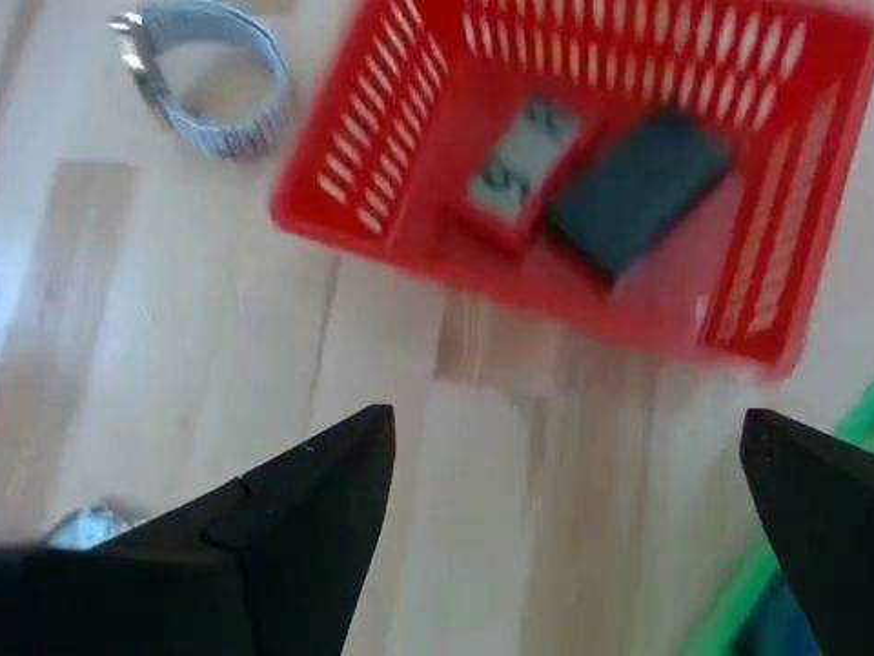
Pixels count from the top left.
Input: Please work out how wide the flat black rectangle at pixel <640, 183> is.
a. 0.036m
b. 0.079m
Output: a
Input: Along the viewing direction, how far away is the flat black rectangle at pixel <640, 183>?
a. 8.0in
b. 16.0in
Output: a
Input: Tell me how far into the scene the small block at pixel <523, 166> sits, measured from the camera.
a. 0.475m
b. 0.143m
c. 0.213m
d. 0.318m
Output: c
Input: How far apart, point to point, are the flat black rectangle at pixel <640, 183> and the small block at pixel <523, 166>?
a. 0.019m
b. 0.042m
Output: b
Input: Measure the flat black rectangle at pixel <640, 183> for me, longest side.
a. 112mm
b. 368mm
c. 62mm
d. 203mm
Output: c
